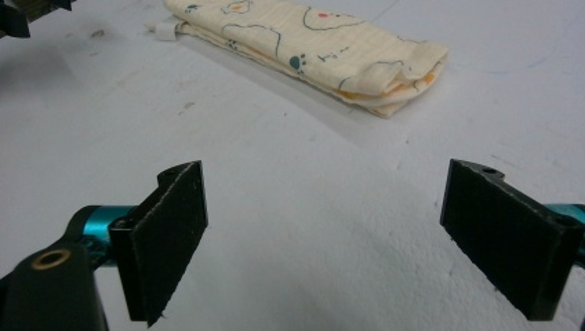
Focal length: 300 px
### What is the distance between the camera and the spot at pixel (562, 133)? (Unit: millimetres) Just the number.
154

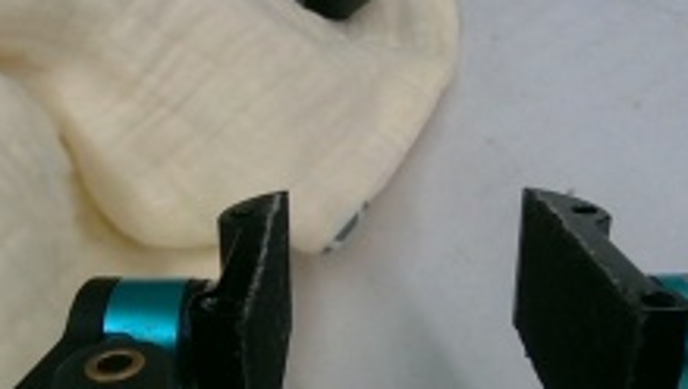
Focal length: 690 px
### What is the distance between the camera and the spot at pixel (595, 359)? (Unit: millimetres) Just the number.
78

